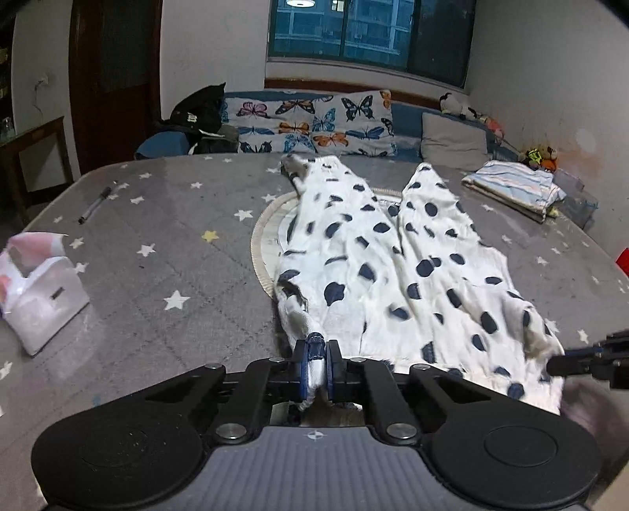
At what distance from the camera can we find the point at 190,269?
27.5cm

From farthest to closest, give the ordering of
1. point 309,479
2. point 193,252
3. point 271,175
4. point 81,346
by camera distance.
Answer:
point 271,175, point 193,252, point 81,346, point 309,479

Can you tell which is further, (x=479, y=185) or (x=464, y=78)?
(x=464, y=78)

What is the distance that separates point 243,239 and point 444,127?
2.10 m

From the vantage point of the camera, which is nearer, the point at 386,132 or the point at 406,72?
the point at 386,132

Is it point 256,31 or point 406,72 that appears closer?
point 256,31

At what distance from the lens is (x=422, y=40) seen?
6.715ft

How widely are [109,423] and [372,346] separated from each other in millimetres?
186

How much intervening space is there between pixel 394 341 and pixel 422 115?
2.12m

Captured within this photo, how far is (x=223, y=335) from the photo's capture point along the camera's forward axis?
218mm

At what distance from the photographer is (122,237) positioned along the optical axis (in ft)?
1.03

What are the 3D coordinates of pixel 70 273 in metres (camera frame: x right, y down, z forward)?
(-0.254, -0.003, 0.225)

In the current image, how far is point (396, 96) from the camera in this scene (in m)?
2.07

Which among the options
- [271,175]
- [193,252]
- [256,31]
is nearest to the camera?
[193,252]

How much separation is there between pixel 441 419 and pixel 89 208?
0.54 meters

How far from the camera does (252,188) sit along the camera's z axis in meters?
0.44

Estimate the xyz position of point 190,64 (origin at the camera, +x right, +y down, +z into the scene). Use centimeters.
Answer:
(-94.0, -158.6, 162.0)

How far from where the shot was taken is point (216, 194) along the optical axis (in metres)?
0.41

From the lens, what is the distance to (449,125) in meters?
1.80

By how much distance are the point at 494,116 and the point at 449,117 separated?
1001 mm

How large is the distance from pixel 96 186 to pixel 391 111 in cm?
188.1

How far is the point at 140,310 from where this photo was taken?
226 millimetres

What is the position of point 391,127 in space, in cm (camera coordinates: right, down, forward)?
(51.3, -101.2, 176.2)
